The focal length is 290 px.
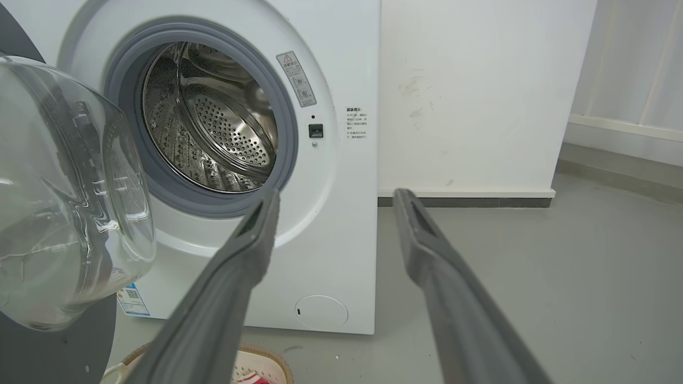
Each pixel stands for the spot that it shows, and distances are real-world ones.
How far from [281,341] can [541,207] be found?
1.032m

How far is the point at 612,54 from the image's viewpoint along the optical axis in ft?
3.815

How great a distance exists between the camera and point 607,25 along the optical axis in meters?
1.139

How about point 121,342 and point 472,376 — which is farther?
point 121,342

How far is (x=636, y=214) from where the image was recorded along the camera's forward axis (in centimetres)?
104.7

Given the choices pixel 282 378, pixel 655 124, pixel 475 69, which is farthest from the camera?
pixel 655 124

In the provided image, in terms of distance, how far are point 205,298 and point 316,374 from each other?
0.640 m

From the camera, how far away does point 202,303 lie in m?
0.067

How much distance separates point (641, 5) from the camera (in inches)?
40.88

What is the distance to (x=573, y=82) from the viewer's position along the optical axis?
0.905m

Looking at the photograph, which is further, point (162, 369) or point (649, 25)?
point (649, 25)

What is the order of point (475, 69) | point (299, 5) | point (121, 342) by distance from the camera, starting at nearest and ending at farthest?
point (299, 5), point (121, 342), point (475, 69)

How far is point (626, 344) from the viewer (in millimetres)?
625

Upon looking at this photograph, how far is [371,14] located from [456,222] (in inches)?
33.57

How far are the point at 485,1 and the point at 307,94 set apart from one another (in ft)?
2.398

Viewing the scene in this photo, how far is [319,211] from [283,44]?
26.6cm

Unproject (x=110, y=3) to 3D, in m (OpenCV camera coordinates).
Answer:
(-0.338, -0.275, 0.391)

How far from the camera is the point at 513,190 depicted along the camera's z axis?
1089mm

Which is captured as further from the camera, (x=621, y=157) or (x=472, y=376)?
(x=621, y=157)

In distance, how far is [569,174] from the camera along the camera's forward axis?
4.442 feet

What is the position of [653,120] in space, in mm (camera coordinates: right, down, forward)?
(1252, -286, 1150)

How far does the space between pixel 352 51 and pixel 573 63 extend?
2.890 feet

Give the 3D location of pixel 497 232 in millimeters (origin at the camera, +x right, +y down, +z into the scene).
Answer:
(517, 135, 999)
